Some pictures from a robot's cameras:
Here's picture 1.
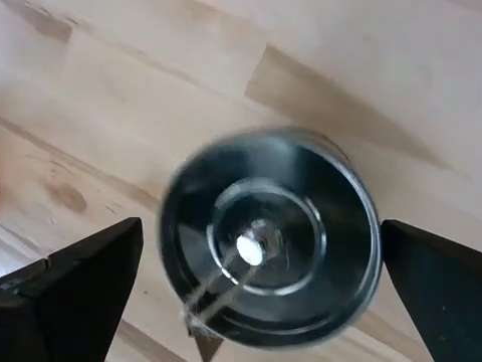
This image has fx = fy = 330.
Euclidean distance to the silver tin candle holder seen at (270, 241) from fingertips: 1.8 centimetres
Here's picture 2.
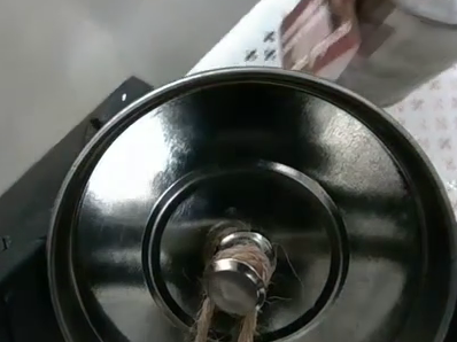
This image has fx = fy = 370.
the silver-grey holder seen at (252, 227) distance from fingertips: 2.2 centimetres
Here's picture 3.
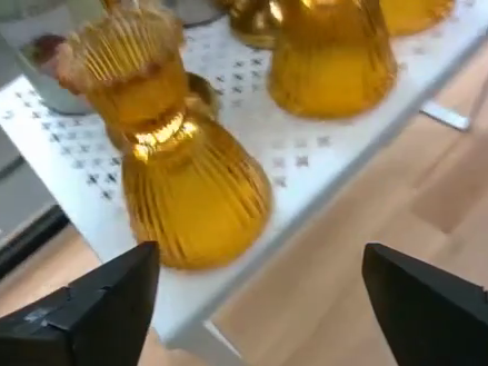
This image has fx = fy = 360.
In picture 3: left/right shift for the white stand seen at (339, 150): right: 4.3 centimetres
